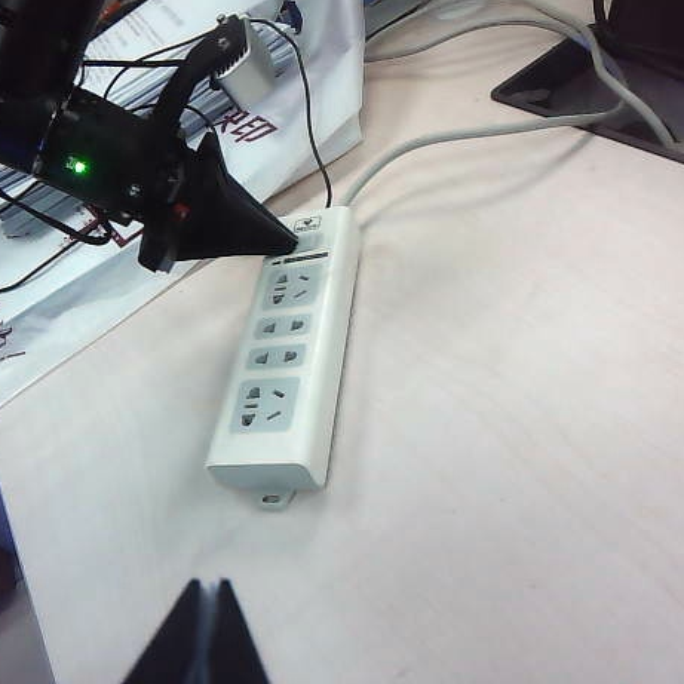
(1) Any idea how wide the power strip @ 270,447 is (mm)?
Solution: The power strip @ 270,447: about 60 millimetres.
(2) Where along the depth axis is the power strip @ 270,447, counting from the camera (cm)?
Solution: Depth: 33.3 centimetres.
